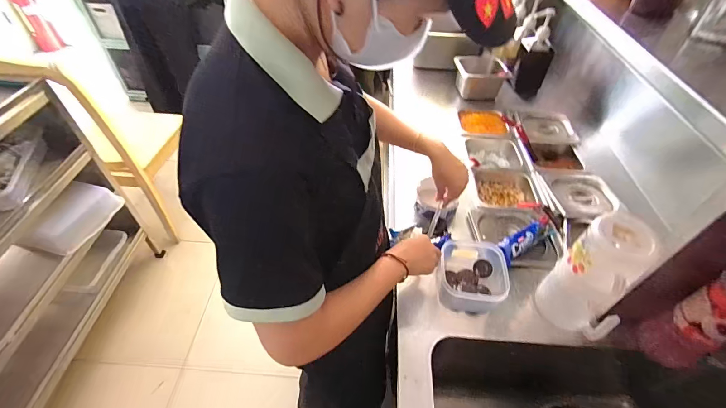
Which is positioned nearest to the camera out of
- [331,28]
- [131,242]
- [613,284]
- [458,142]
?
[331,28]

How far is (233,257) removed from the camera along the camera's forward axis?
1.206 ft

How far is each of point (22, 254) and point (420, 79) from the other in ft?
5.06

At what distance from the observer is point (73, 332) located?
3.905ft

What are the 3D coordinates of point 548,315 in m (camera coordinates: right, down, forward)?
(0.364, 0.219, 0.675)

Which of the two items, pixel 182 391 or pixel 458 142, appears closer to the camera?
pixel 458 142

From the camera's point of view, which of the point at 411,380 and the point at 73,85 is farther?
the point at 73,85

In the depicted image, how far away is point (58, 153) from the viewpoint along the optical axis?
117.1cm

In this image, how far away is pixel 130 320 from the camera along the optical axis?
1.41m

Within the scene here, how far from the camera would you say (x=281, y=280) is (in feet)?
1.27

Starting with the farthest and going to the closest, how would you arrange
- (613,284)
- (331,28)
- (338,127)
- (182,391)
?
(182,391)
(613,284)
(338,127)
(331,28)

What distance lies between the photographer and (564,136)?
1119mm

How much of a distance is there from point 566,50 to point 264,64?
1451 millimetres

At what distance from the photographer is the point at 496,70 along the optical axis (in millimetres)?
1279

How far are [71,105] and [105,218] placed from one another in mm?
401

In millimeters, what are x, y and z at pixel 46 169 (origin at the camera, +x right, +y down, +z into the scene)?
(-1080, -117, 1151)

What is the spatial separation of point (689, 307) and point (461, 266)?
370 millimetres

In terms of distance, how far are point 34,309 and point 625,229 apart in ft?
5.11

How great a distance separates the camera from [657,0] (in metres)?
0.70

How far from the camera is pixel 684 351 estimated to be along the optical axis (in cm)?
58.5

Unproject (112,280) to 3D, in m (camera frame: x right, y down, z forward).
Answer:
(-0.992, 0.305, 1.336)

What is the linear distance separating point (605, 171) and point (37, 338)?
1.86m

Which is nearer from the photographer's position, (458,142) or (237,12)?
(237,12)
